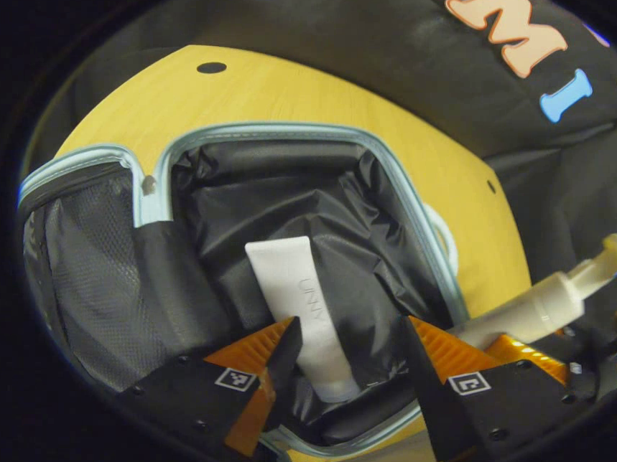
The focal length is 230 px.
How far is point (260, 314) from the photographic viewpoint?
0.589 ft

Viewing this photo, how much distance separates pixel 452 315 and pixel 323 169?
0.23 metres

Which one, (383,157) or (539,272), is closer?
(383,157)

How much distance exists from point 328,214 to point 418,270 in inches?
4.62

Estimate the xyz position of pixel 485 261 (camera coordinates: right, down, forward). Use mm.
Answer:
(398, 83, 407)

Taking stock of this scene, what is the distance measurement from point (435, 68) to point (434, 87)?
0.06m

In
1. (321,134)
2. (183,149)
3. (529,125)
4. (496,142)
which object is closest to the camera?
(183,149)

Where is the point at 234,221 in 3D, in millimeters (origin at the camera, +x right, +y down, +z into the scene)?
(-66, -9, 195)

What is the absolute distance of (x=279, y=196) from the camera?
22.2 cm

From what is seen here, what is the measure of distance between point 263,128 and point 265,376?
19.8 centimetres

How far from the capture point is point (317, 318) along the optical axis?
0.551 feet

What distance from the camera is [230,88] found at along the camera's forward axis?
11.37 inches

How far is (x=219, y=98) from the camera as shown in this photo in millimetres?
273

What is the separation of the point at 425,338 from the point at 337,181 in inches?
8.19

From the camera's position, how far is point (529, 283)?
0.53 metres

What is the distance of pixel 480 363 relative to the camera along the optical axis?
64 millimetres

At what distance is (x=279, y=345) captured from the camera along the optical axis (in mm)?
111

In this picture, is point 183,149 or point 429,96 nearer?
point 183,149

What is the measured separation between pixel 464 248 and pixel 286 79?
52.2cm

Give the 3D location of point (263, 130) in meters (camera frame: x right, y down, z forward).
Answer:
(-0.044, -0.098, 0.182)

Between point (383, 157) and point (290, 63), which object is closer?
point (383, 157)

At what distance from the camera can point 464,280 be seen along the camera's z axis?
1.149 feet

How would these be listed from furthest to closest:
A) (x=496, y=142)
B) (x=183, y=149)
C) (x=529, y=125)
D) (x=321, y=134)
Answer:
(x=496, y=142)
(x=529, y=125)
(x=321, y=134)
(x=183, y=149)
